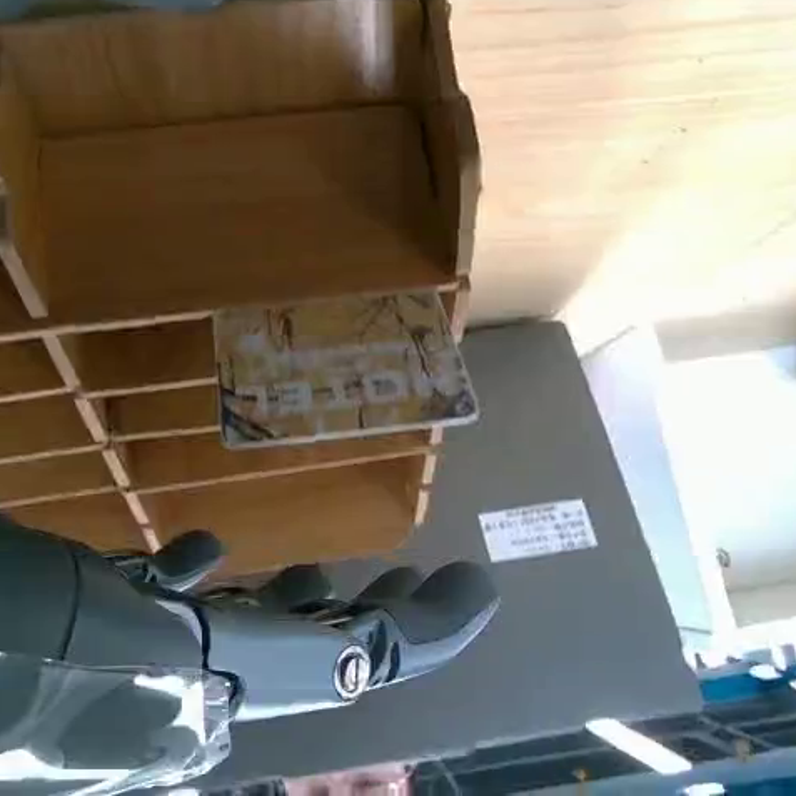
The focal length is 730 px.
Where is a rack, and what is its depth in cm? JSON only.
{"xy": [147, 246], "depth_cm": 16.5}
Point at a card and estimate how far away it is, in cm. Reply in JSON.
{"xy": [339, 371], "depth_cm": 15.3}
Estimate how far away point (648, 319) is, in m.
0.539
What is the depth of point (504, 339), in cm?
47.2
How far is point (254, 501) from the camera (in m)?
0.270
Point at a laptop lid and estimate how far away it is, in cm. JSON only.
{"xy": [581, 614], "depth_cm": 39.1}
